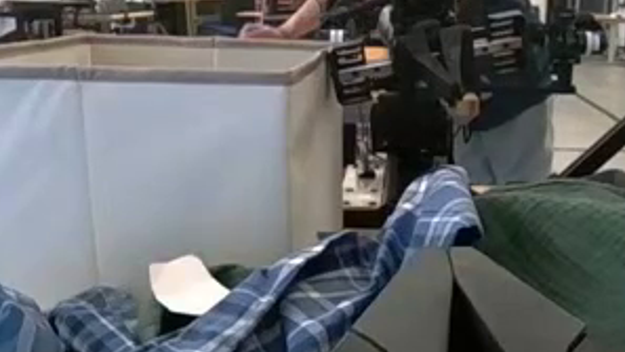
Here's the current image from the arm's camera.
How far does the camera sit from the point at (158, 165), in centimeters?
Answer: about 47.9 cm
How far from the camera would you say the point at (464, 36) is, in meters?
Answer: about 0.591 m
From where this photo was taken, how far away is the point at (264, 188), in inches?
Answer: about 18.4 in
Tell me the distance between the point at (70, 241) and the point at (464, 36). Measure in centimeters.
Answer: about 35.8 cm
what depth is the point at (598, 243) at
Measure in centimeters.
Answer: about 34.1 cm
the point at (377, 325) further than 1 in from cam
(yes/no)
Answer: yes
